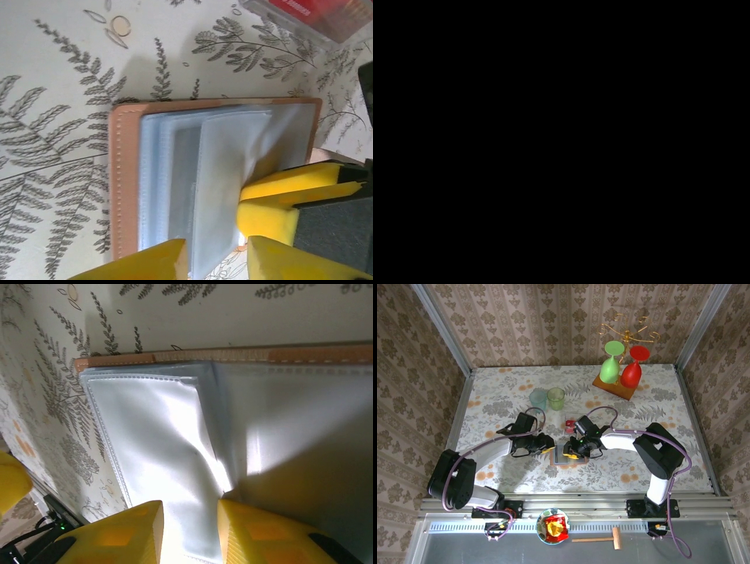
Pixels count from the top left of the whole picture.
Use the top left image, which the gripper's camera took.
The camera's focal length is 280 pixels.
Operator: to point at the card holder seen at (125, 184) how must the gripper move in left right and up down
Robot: Left: 4.1cm and up: 0.4cm
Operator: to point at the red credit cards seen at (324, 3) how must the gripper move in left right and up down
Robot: Right: 5.8cm and up: 7.8cm
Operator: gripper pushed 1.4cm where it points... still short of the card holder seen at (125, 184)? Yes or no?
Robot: Yes
